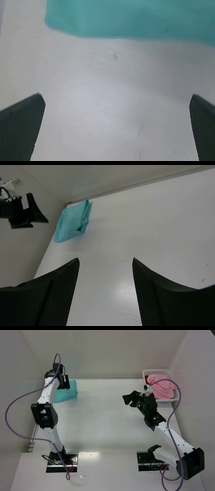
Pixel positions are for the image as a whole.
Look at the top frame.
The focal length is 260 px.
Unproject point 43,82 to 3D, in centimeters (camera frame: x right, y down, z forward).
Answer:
(-8.5, 0.2, 35.1)

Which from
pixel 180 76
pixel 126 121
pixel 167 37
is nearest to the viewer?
pixel 167 37

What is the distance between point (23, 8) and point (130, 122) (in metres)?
0.20

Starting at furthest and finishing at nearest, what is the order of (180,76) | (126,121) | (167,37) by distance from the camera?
(126,121)
(180,76)
(167,37)

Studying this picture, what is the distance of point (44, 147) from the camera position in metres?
0.39

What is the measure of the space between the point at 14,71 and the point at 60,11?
0.383ft

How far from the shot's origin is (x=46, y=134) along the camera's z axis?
1.236 ft

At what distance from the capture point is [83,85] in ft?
1.11

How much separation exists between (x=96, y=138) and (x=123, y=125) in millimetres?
44

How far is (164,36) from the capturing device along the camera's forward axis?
272 mm

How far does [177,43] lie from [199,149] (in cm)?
18.7

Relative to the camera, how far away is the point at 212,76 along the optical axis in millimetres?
294

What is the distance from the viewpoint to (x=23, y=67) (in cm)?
35.2

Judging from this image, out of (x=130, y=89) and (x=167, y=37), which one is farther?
(x=130, y=89)

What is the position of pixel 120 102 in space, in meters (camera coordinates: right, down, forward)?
(0.017, 0.028, 0.333)

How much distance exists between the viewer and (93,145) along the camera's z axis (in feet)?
1.19

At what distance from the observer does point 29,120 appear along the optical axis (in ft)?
0.43

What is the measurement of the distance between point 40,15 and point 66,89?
99 millimetres

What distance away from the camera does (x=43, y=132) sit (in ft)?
1.24

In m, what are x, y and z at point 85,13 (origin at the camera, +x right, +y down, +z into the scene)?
(-0.025, -0.076, 0.291)

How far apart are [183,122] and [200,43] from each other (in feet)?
0.34

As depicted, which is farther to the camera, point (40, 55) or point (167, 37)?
point (40, 55)

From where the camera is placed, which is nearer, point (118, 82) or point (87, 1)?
point (87, 1)
